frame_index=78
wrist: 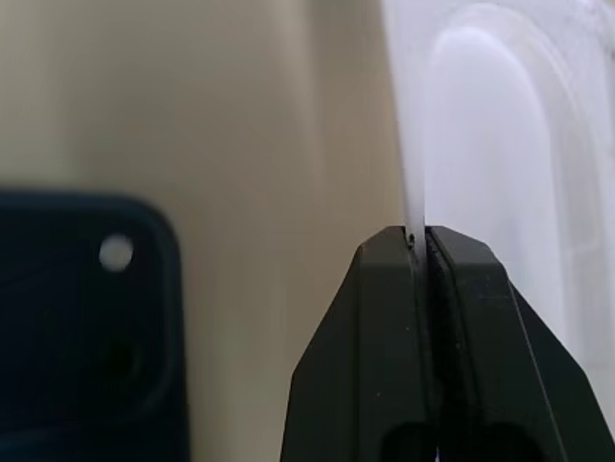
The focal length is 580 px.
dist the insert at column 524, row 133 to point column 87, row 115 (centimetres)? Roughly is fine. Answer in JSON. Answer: {"estimate_cm": 11}
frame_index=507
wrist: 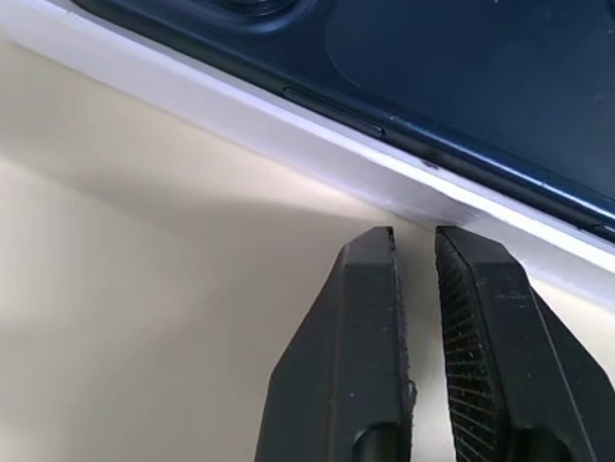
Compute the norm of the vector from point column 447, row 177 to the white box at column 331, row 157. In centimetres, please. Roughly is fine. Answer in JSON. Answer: {"estimate_cm": 2}
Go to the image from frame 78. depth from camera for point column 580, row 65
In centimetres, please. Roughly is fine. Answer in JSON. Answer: {"estimate_cm": 16}
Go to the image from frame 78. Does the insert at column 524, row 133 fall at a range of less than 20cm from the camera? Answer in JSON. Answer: {"estimate": true}
